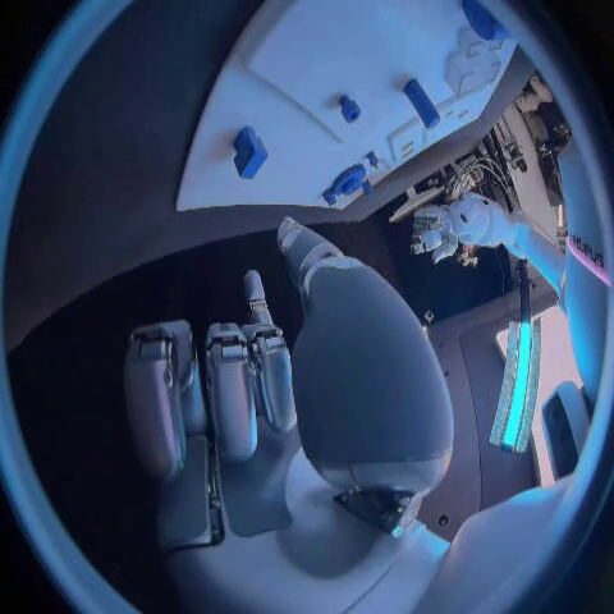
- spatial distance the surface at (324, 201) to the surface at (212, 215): 8 inches.
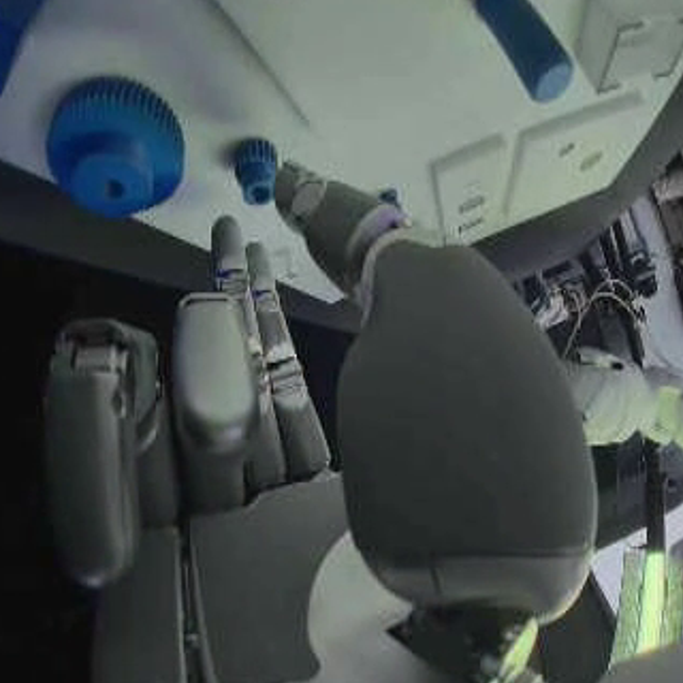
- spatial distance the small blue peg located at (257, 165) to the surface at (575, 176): 11 inches.
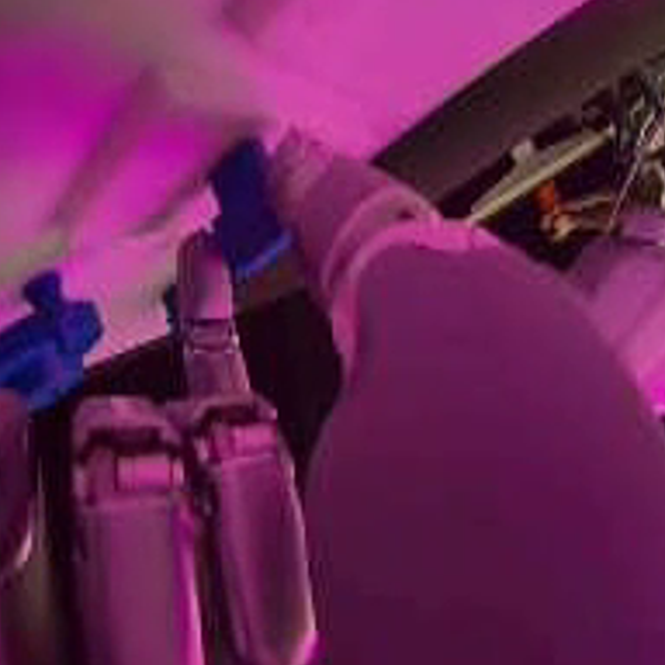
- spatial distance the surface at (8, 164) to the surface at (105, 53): 1 inch.
